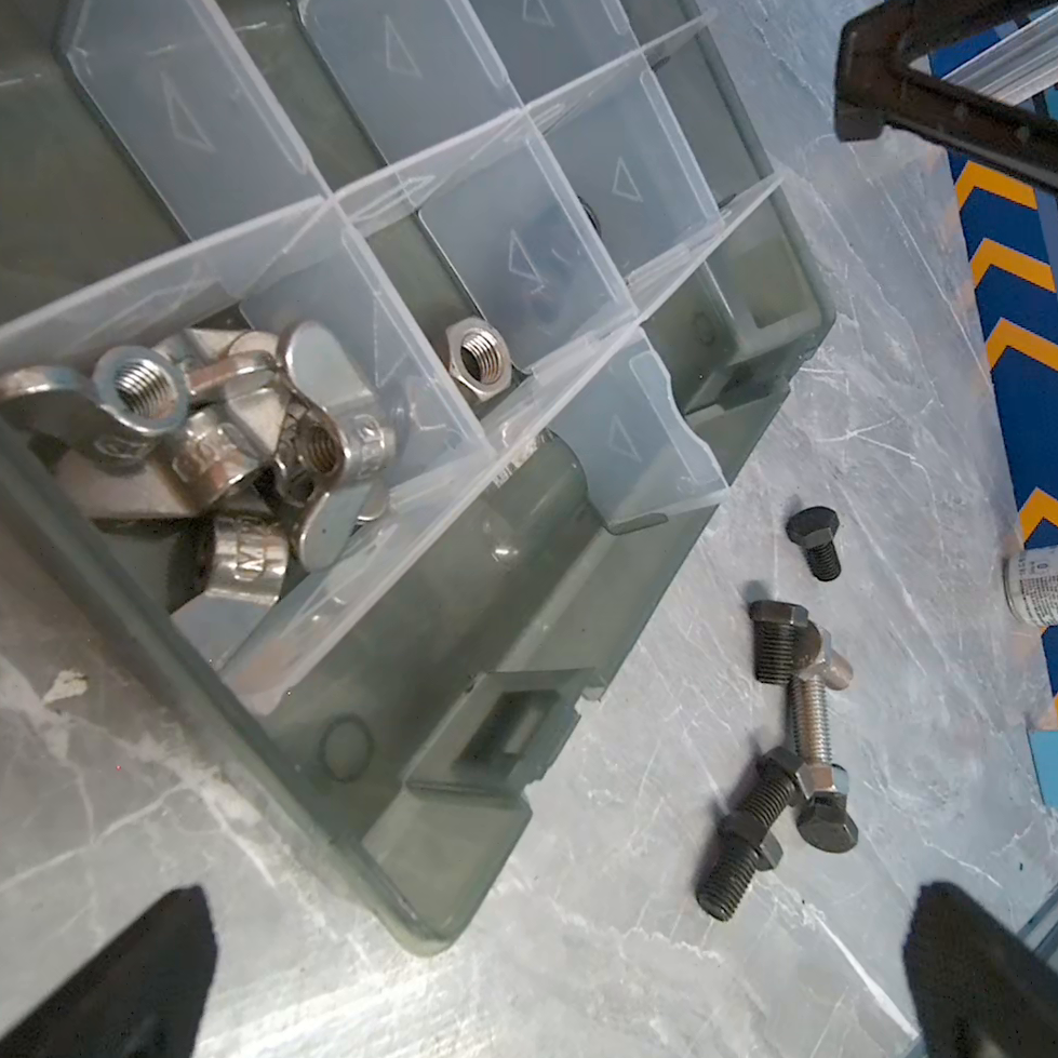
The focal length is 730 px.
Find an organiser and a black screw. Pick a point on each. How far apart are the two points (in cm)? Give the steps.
Organiser: at (226, 105), depth ≈ 15.1 cm
Black screw: at (780, 618), depth ≈ 31.8 cm
Difference in the image plane ≈ 20.5 cm
Depth difference = 31.8 − 15.1 = 16.7 cm
Total distance = √(difference in the image plane² + depth difference²) = √(20.5² + 16.7²) = 26.4 cm
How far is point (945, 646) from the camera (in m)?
0.480
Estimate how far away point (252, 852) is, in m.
0.173
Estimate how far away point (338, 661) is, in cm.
19.3
